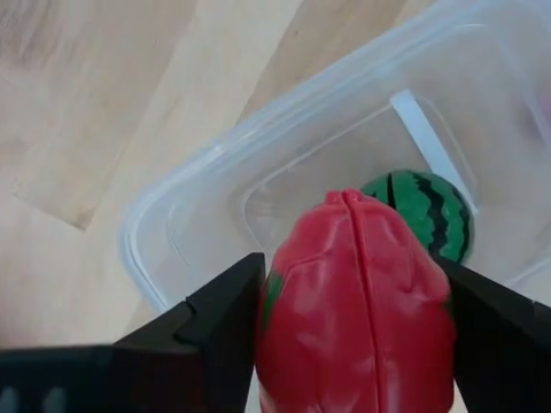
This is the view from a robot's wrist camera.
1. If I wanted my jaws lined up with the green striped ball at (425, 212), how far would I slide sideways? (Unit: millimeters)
right 36 mm
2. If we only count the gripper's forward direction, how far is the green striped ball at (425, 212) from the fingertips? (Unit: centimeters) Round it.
5 cm
